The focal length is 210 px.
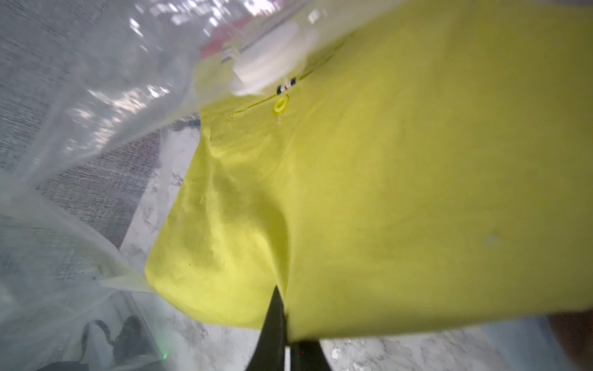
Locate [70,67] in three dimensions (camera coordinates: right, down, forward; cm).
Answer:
(-43.4, -20.8, 41.0)

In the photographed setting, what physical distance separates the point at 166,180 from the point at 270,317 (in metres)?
0.474

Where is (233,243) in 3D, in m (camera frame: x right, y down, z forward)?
(-0.036, 0.037, 0.132)

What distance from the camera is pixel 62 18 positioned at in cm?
38.4

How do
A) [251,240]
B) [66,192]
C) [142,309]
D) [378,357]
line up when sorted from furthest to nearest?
1. [66,192]
2. [142,309]
3. [378,357]
4. [251,240]

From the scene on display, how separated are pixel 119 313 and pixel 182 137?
0.356m

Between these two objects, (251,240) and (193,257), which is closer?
(251,240)

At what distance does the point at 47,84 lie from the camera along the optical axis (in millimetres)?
393

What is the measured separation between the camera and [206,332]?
0.972 ft

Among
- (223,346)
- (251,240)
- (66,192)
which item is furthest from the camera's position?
(66,192)

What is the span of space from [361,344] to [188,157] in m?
0.418

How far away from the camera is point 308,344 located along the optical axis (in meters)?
0.067

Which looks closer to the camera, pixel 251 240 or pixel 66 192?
pixel 251 240

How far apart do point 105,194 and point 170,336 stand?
0.374 meters

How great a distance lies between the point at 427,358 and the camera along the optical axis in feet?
0.564

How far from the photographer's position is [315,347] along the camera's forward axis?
67mm

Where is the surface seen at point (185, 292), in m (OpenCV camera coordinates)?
(-0.075, 0.075, 0.149)

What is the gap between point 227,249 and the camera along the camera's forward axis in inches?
5.27

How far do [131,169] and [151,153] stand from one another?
61mm

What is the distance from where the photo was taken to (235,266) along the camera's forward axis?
0.415 feet

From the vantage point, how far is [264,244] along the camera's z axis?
0.369 ft

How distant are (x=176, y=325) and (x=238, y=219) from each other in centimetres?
31.0

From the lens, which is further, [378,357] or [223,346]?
[223,346]
